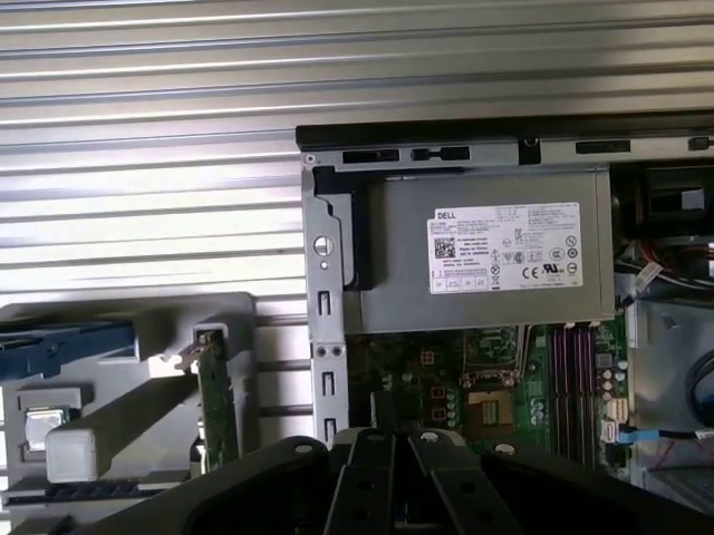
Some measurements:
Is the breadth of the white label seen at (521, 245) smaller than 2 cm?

No

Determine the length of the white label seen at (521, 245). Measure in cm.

Approx. 7.7 cm

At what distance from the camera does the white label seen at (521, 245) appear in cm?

Approx. 22.1 cm

